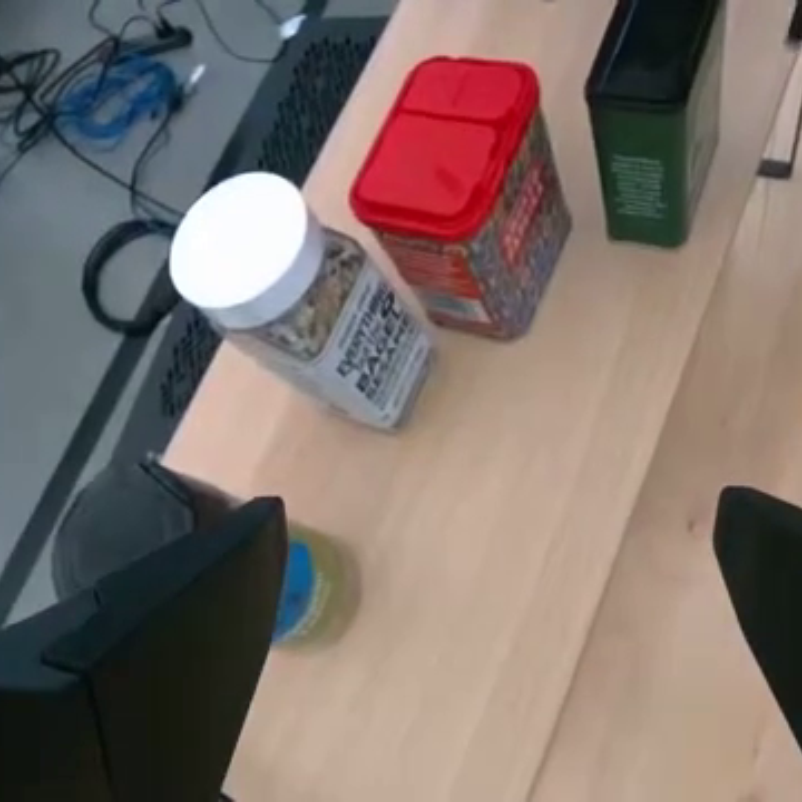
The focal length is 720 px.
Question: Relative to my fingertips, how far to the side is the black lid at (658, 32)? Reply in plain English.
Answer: It comes to 2.2 inches right.

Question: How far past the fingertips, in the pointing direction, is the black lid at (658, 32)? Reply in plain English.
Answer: Around 5.8 inches forward.

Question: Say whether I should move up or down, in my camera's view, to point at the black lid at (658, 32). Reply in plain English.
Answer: That's a move up.

